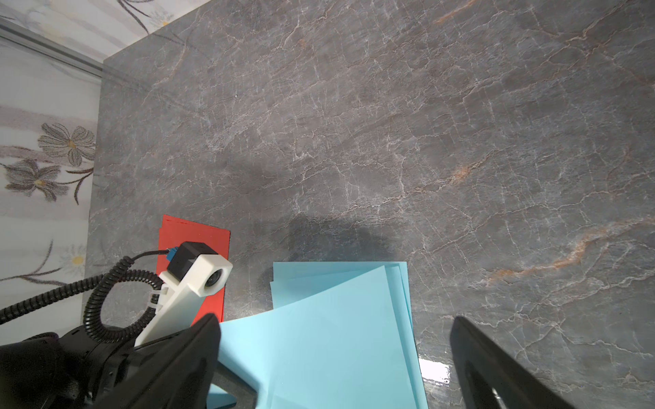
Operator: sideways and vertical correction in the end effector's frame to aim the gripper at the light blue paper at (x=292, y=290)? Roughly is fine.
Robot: 6 centimeters to the left and 16 centimeters down
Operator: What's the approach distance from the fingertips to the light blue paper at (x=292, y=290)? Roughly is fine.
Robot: Approximately 17 centimeters
